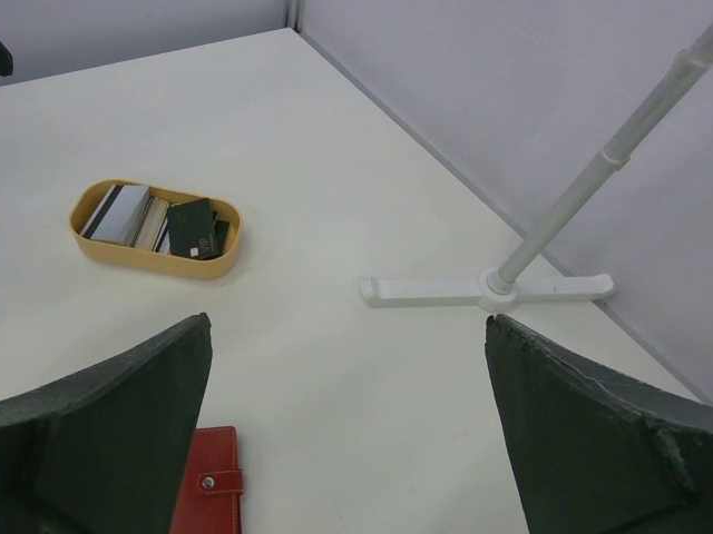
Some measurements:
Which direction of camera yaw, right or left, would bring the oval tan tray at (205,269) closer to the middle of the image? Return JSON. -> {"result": "left"}
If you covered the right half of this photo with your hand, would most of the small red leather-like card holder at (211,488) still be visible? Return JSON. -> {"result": "yes"}
